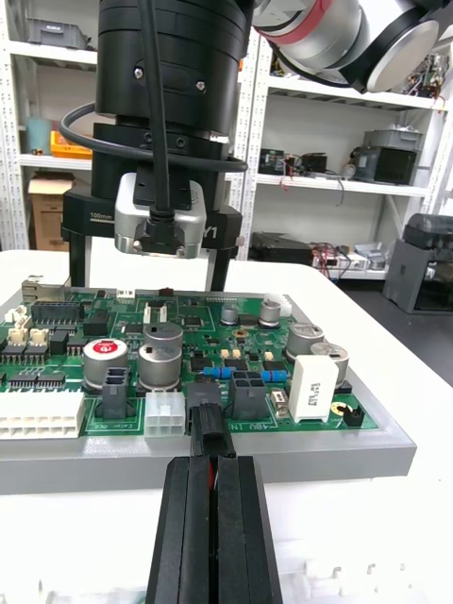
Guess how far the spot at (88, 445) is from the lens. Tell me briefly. About 13.1 centimetres from the camera.
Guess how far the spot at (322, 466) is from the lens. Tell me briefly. About 14.6 centimetres from the camera.
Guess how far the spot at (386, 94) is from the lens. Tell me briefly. About 246.8 centimetres from the camera.
